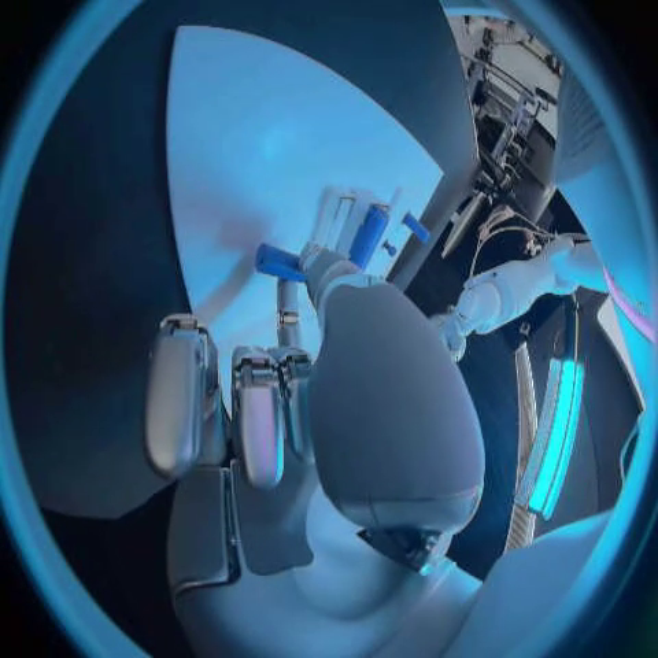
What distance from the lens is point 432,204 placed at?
319 millimetres

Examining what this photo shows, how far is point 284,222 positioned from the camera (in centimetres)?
12.6

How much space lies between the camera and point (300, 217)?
13.3cm

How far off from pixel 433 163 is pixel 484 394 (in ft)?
6.049

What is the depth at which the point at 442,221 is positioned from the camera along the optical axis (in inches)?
18.33

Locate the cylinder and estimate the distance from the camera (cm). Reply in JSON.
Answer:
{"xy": [366, 232], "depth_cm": 16.2}

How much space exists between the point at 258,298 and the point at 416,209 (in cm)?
28.4

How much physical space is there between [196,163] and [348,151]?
4.26 inches

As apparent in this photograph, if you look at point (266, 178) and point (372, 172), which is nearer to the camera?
point (266, 178)

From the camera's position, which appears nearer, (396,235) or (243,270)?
(243,270)

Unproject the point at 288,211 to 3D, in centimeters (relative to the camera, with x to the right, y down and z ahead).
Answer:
(-2.6, -6.8, 12.2)

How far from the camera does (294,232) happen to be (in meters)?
0.138

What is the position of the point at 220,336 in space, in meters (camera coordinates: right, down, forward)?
(-0.094, 0.006, 0.150)

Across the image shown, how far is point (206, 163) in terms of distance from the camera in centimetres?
6.6

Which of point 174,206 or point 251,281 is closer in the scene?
point 174,206

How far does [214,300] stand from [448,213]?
650 millimetres

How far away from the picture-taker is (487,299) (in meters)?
0.304

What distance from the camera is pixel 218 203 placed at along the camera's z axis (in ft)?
0.277
